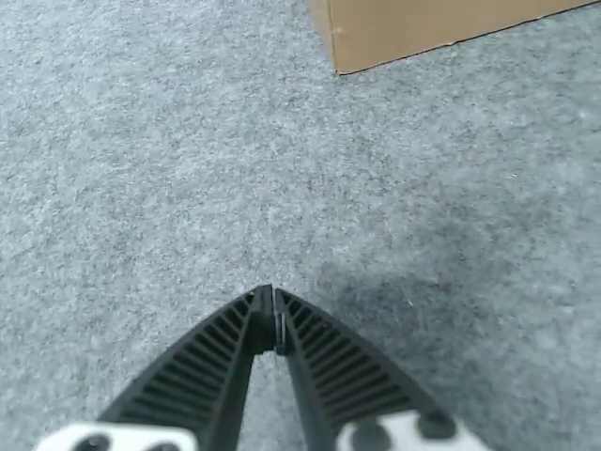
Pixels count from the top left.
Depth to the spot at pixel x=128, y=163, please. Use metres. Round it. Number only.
0.24
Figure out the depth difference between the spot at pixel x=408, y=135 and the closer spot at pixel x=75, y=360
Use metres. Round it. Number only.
0.03
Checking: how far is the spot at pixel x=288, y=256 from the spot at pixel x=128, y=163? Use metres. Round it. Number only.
0.11
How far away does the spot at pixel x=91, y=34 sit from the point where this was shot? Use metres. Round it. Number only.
0.31
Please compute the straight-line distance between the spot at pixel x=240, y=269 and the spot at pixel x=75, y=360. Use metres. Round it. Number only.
0.08
